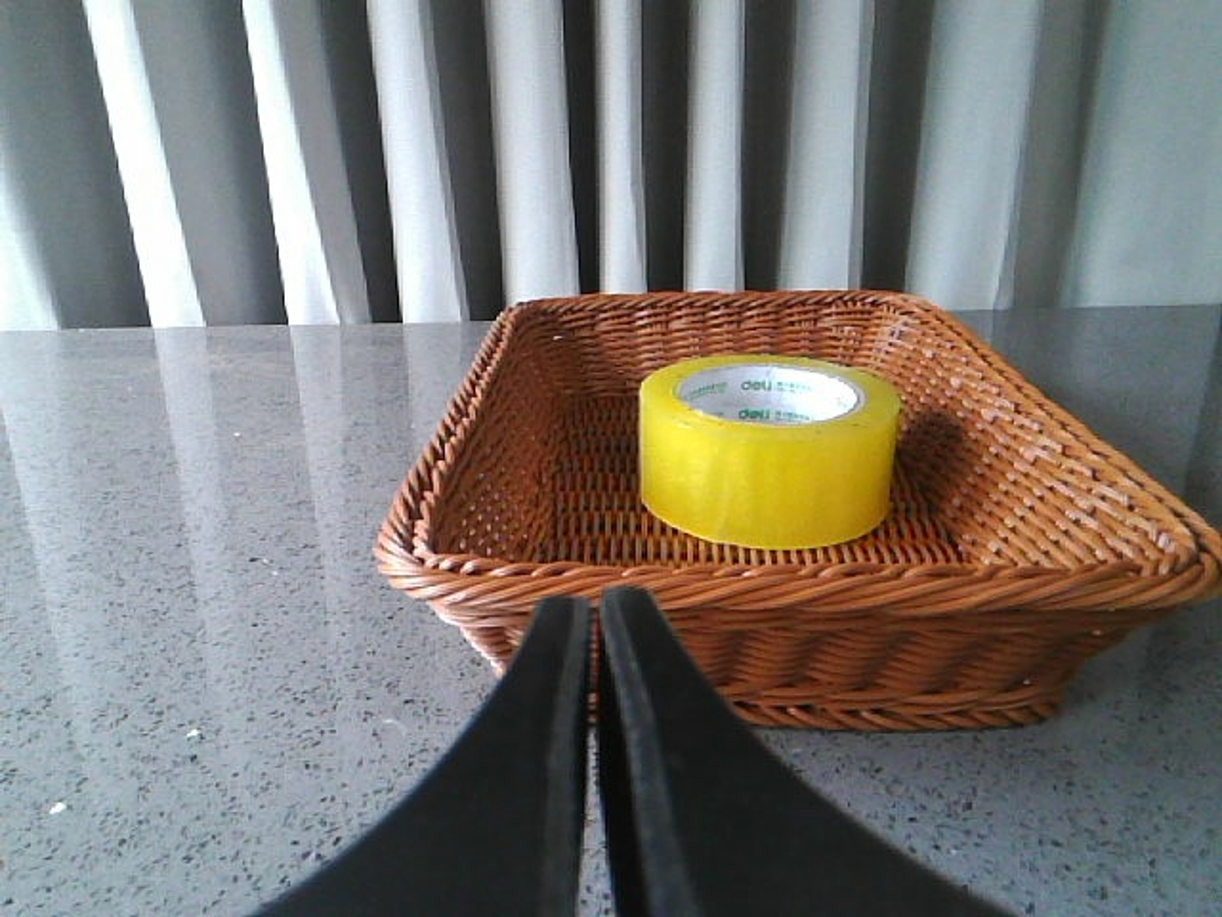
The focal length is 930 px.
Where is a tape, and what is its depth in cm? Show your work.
Location: (766, 449)
Opposite edges: (640, 451), (892, 451)
Apparent size = 892 - 640 = 252 px
True size ≈ 10.4 cm
Distance from the camera = focal length · true size / apparent size = 930 · 10.4 / 252 = 38.4 cm
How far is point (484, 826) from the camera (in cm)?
6.6
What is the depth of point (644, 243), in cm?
76.5
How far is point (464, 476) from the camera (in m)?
0.340
